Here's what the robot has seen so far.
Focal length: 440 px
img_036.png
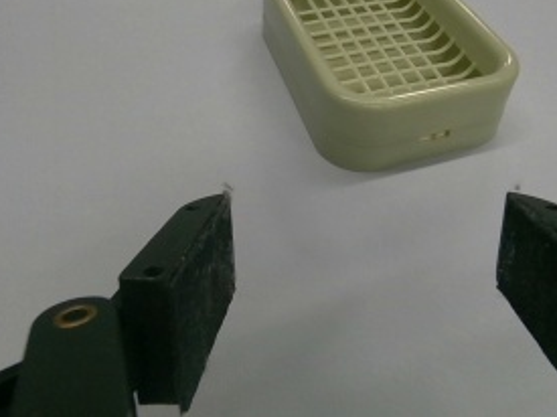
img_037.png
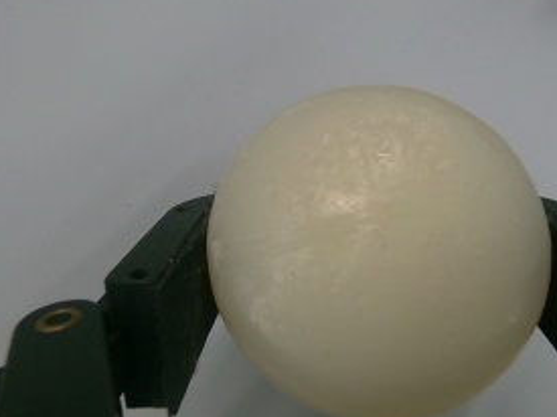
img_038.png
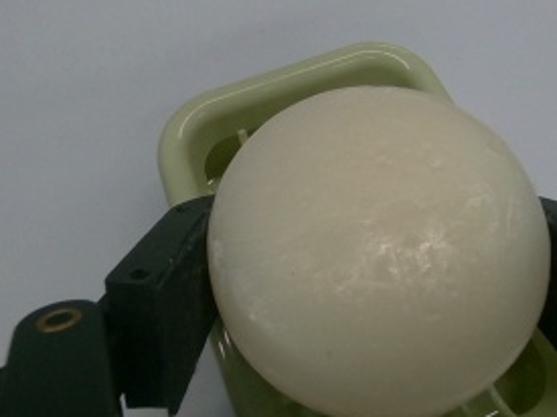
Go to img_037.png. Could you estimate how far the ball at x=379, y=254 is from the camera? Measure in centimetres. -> I'd estimate 6.6 cm.
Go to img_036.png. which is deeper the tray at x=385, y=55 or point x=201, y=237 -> Probably the tray at x=385, y=55.
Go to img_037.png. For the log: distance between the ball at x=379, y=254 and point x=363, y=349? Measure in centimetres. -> 1.4 cm or so.
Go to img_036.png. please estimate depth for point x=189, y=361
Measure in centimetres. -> Its depth is about 7.7 cm.
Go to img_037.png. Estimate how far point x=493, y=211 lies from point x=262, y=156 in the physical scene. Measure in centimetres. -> Approximately 3.9 cm.
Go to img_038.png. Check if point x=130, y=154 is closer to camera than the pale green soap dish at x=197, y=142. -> Nope
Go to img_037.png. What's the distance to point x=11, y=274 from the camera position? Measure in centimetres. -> Around 14.7 cm.
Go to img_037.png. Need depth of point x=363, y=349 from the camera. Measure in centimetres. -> That's 6.3 cm.
